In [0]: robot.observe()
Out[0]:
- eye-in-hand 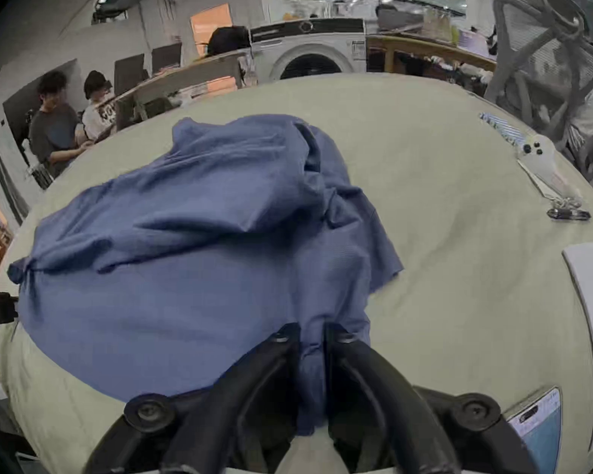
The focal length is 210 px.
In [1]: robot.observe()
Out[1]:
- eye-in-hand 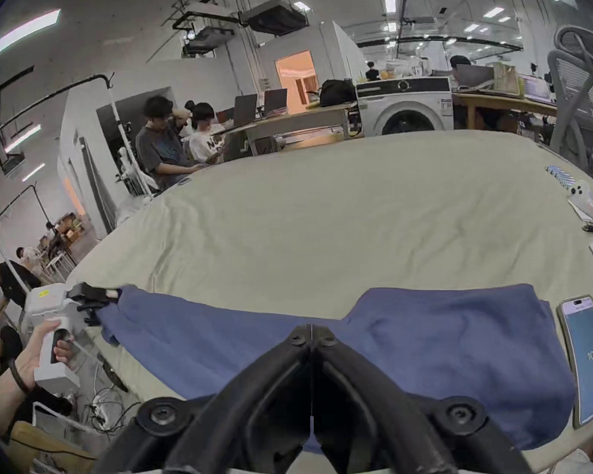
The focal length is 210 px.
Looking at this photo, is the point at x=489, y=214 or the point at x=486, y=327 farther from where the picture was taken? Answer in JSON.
{"value": "point at x=489, y=214"}
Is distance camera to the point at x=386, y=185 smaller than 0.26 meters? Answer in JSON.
{"value": false}
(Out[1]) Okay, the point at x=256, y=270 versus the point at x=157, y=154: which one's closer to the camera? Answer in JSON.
{"value": "point at x=256, y=270"}
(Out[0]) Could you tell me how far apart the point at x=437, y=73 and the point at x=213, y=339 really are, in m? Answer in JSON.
{"value_m": 1.910}
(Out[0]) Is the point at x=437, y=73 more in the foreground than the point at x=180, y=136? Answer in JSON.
{"value": false}
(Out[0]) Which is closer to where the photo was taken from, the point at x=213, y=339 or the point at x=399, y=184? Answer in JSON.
{"value": "point at x=213, y=339"}
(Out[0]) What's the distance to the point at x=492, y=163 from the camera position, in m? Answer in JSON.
{"value_m": 0.184}
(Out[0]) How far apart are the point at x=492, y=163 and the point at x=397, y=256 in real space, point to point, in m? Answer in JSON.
{"value_m": 0.219}
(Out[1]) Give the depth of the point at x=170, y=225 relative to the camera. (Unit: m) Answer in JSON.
{"value_m": 0.603}
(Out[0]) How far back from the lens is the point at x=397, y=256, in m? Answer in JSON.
{"value_m": 0.124}
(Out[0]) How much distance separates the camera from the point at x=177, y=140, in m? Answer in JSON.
{"value_m": 0.224}
